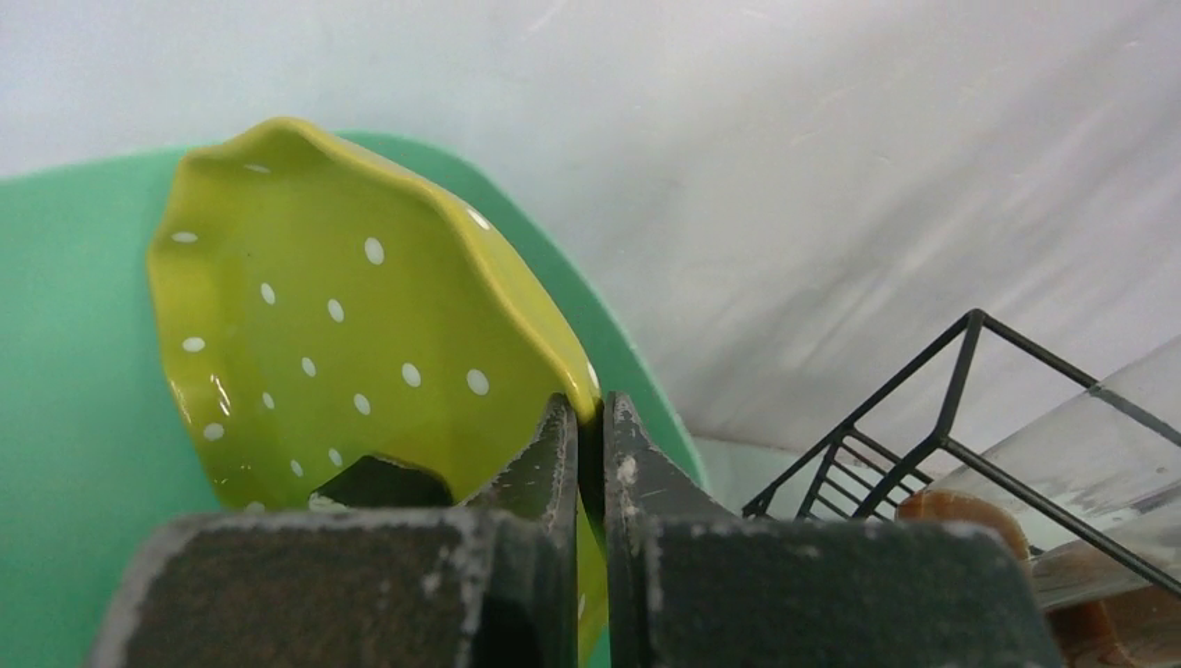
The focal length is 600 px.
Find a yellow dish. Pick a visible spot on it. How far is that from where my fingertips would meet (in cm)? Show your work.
Where the fingertips would meet: at (593, 405), depth ~ 14.9 cm
Yellow dish: at (362, 327), depth ~ 17.6 cm
Forward = object depth - fingertip depth = 17.6 - 14.9 = 2.7 cm
Right of the fingertips ~ -6.8 cm
Down from the fingertips ~ -2.0 cm
Straight-line distance = sqrt(forward**2 + right**2 + down**2) = sqrt(2.7**2 + (-6.8)**2 + (-2.0)**2) = 7.6 cm
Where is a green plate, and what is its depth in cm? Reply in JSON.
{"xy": [100, 466], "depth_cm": 20.3}
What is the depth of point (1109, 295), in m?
0.351
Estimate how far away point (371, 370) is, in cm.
18.0
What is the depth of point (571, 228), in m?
0.325
